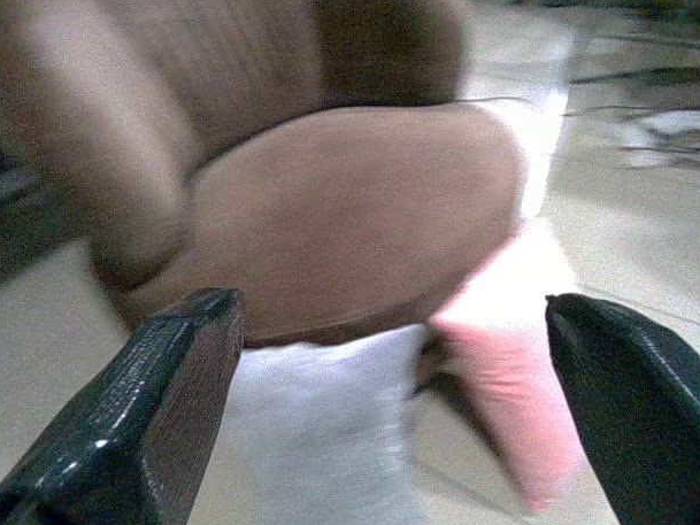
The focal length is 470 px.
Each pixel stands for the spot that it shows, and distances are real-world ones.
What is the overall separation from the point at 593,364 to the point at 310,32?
96.5 cm

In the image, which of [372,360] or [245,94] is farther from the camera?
[245,94]

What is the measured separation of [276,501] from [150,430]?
0.585 metres

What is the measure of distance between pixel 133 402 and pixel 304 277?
1.793 ft

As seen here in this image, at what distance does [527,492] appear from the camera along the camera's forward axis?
728 millimetres

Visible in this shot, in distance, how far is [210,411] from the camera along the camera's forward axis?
0.282ft

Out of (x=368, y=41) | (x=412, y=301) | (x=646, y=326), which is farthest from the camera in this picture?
(x=368, y=41)

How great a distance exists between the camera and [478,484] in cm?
76.9

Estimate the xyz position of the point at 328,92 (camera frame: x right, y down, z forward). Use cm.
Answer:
(-4.6, -35.7, 99.2)

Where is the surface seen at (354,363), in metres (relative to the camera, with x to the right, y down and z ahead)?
(0.005, 0.112, 0.519)

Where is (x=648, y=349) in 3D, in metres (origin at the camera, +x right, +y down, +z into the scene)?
(0.046, 0.013, 0.071)

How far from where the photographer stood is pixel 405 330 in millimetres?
531

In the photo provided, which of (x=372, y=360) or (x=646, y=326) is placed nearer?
(x=646, y=326)

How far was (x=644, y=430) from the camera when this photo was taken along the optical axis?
69 mm

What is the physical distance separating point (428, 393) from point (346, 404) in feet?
1.394

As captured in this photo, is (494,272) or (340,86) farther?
(340,86)

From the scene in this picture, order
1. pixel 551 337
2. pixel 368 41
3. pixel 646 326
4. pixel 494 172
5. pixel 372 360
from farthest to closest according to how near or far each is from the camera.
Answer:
pixel 368 41, pixel 494 172, pixel 372 360, pixel 551 337, pixel 646 326

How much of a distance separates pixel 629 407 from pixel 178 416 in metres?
0.070

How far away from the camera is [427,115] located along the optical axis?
901 mm

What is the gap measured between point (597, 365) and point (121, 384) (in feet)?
0.256

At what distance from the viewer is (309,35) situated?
0.920m

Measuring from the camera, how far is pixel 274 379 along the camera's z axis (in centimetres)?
50.6

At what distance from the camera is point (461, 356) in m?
0.650
